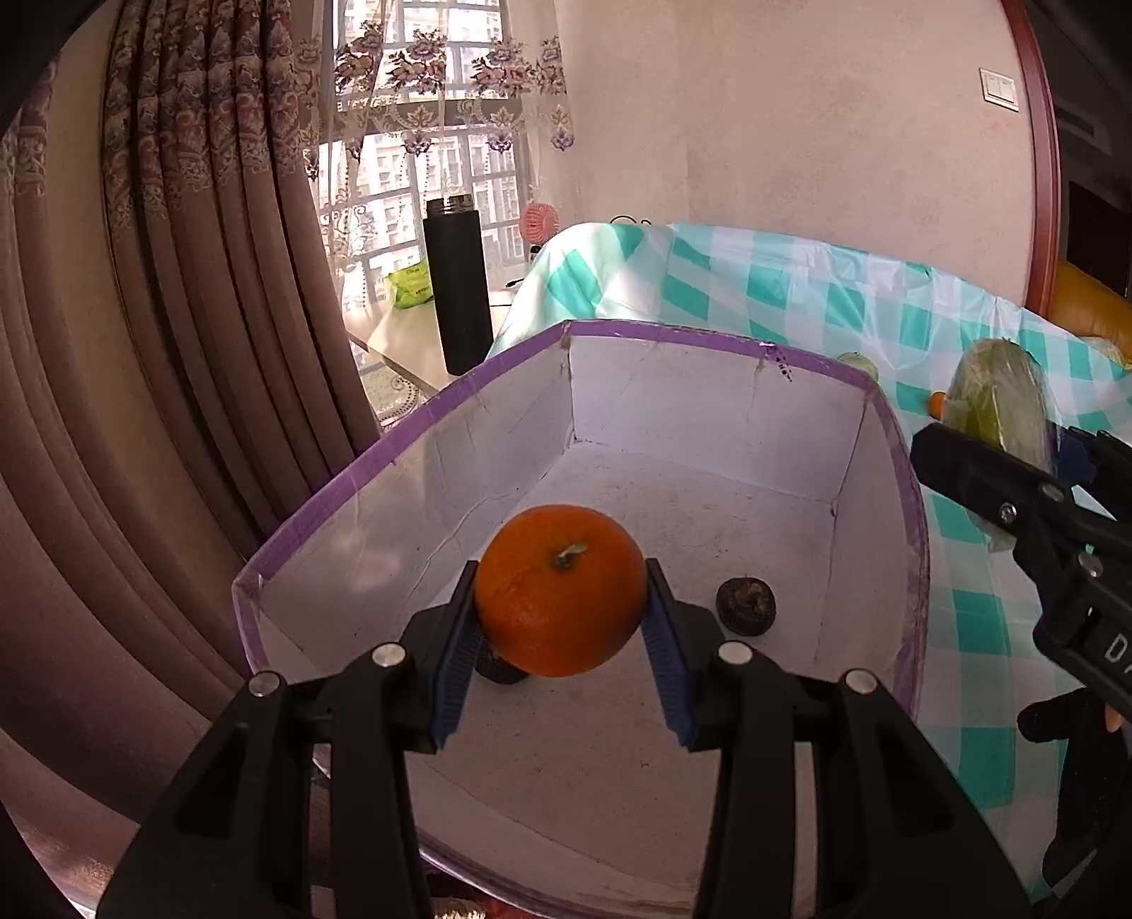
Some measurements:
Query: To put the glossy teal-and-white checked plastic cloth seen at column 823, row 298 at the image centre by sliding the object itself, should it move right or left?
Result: left
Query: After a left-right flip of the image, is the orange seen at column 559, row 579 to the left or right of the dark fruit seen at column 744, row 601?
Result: right
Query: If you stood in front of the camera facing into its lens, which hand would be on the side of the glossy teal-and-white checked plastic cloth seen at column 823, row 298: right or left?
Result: left
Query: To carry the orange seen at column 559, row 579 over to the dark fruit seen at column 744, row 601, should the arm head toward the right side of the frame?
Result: yes
